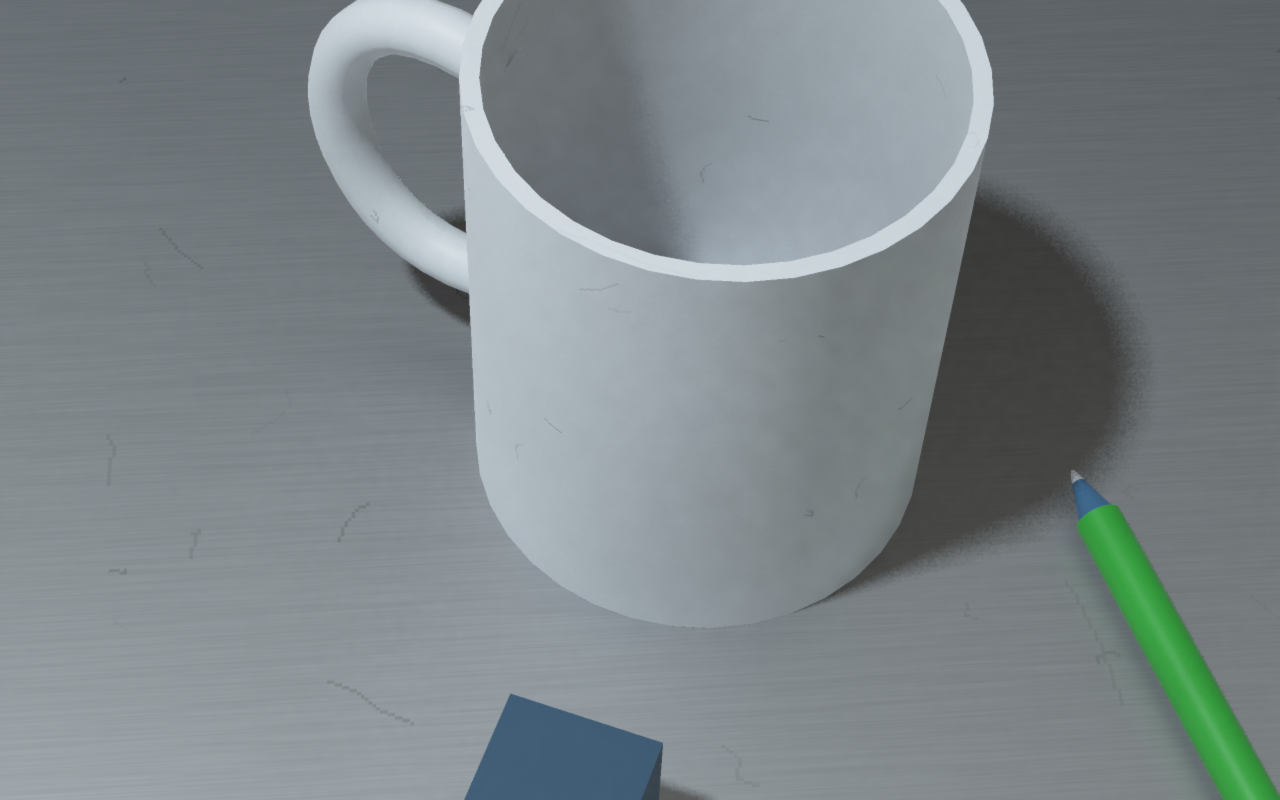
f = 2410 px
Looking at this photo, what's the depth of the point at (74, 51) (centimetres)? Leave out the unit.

49.1

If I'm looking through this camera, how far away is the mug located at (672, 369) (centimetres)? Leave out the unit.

35.6

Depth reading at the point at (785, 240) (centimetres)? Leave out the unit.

44.6

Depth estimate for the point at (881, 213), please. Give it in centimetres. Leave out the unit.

42.0

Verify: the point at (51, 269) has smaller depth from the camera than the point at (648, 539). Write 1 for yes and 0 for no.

0

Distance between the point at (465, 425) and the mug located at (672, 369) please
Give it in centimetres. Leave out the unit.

9.1

